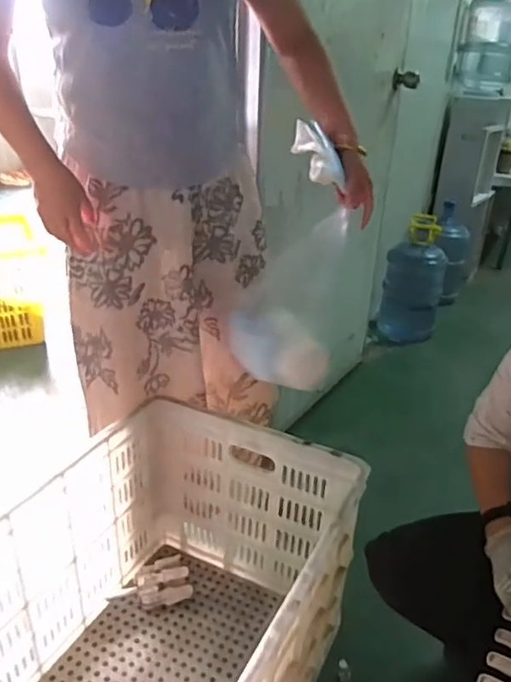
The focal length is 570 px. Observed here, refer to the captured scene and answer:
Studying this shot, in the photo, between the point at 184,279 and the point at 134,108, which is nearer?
the point at 134,108

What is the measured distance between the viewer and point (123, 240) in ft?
3.26

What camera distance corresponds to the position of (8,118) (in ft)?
3.04

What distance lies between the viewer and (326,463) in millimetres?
1029

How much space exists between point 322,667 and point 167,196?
91.1 cm

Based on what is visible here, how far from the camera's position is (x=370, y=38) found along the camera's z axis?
1.57 meters

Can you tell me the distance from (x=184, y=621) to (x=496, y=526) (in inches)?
25.26

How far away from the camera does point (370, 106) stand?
167.8 centimetres

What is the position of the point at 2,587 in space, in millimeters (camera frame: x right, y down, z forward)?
(-397, 387, 884)

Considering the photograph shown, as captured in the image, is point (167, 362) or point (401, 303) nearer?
point (167, 362)

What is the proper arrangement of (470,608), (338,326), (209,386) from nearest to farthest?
1. (470,608)
2. (209,386)
3. (338,326)

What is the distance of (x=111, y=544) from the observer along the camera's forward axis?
1125 mm

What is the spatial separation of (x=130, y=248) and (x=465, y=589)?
2.570 ft

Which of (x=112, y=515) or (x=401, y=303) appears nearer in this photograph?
(x=112, y=515)

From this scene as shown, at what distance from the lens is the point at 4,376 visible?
6.846 feet

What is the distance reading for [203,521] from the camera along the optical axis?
48.67 inches

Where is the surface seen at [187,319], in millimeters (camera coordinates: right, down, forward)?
(-128, -40, 1083)

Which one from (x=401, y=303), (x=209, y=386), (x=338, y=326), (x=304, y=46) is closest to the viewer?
(x=304, y=46)

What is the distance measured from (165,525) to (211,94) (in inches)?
34.94

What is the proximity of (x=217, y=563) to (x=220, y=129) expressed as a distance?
0.91 meters

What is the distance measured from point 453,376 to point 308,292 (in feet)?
3.85

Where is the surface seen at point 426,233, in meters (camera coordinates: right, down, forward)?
(0.702, -0.439, 2.314)

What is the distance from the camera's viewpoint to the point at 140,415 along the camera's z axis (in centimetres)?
114.7
